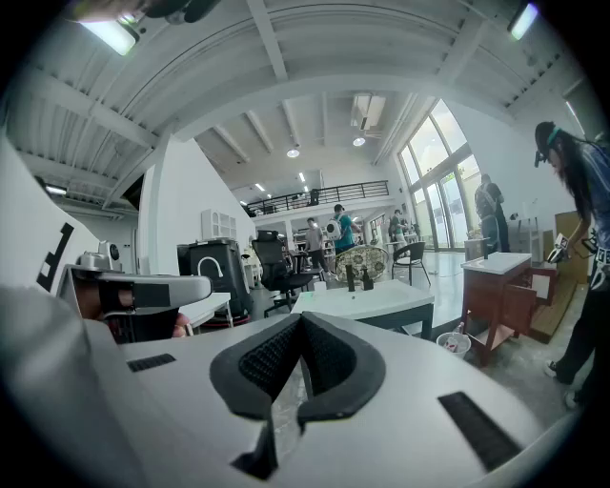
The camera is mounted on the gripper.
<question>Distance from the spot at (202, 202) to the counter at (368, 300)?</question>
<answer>Looks like 3.47 m.</answer>
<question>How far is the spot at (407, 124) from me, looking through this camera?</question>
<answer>It's about 3.36 m away.</answer>
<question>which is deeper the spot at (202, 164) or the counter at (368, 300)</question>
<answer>The spot at (202, 164), by depth.</answer>
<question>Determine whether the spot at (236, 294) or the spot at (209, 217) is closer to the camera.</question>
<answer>Going with the spot at (236, 294).</answer>
